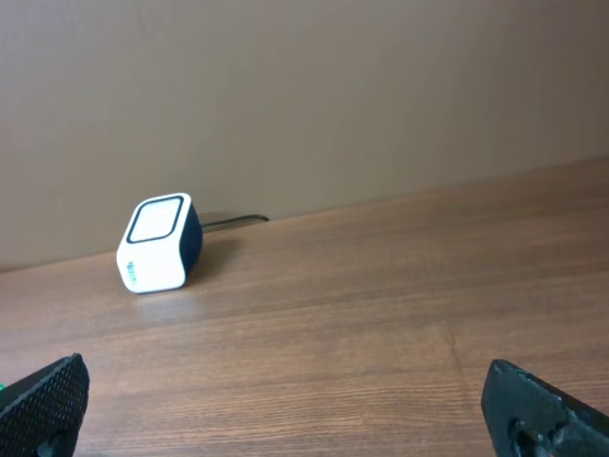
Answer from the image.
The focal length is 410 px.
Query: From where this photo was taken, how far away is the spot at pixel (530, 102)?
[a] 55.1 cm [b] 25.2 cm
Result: [a] 55.1 cm
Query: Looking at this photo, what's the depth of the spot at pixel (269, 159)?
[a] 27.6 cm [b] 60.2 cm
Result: [b] 60.2 cm
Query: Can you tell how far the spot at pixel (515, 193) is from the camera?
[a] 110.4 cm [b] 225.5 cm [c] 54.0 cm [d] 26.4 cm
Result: [c] 54.0 cm
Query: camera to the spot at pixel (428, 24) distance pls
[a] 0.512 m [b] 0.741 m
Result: [a] 0.512 m
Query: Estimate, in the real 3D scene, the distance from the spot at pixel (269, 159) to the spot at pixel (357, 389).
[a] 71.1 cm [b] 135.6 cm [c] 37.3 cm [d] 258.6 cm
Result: [c] 37.3 cm
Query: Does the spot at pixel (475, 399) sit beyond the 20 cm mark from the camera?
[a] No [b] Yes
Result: [b] Yes
